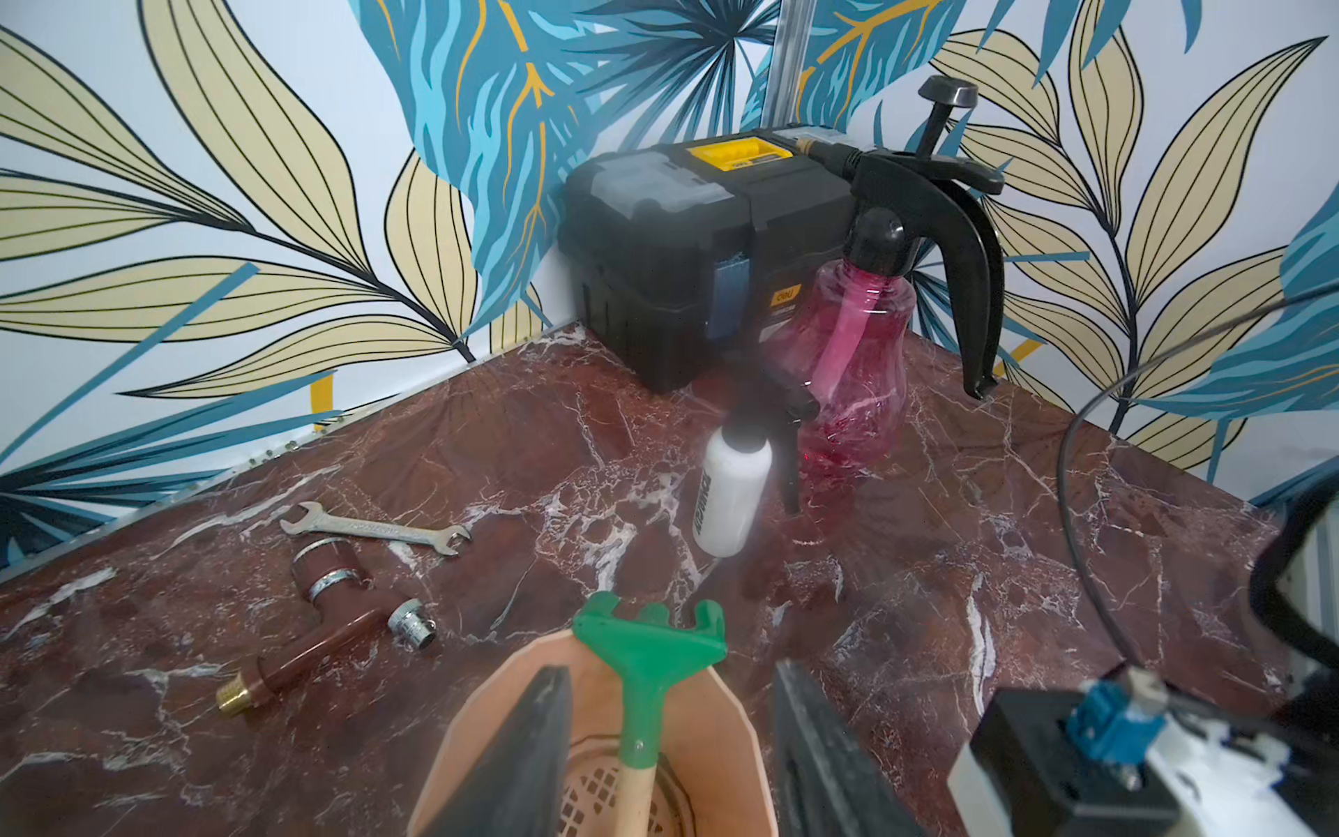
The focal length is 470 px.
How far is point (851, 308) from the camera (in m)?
0.359
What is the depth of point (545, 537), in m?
0.394
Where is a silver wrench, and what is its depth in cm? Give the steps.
Pixel: (374, 526)
Endpoints: (300, 518), (468, 540)
Apparent size = √((468 − 300)² + (540 − 518)²) = 169 px
Actual size ≈ 13.4 cm
Depth = focal length × actual size / apparent size = 470 × 13.4 / 169 = 37.3 cm
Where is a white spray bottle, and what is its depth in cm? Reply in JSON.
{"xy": [729, 493], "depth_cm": 34.2}
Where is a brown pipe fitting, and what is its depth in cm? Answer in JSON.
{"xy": [319, 631], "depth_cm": 30.8}
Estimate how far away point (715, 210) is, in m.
0.433
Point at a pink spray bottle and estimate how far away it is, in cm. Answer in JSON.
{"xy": [855, 348], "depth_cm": 38.2}
